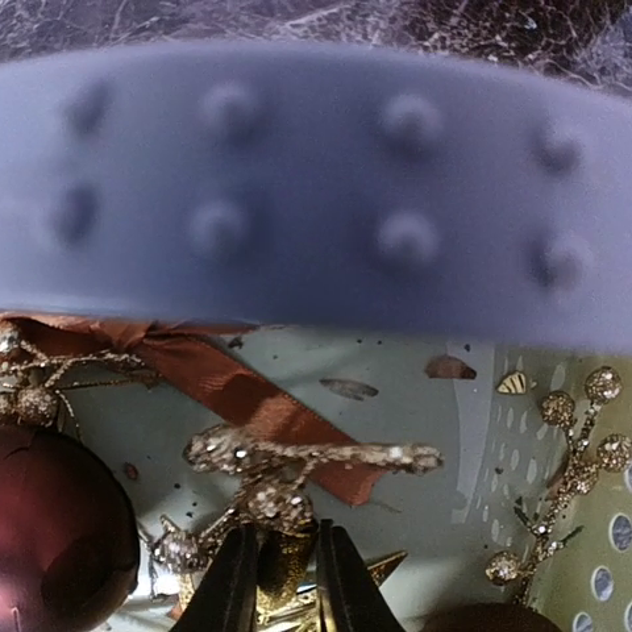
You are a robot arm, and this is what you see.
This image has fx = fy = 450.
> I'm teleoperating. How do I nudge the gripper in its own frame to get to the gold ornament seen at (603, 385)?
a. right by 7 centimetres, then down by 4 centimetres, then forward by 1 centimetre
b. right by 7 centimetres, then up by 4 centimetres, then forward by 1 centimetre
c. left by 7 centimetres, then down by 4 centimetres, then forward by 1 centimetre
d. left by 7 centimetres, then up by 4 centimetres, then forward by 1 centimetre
b
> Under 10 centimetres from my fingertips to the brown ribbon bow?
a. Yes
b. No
a
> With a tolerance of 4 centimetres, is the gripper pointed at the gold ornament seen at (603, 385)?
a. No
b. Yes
a
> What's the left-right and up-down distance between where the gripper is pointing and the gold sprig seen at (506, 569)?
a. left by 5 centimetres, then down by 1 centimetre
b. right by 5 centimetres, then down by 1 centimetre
b
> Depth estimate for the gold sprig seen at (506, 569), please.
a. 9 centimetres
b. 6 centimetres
a
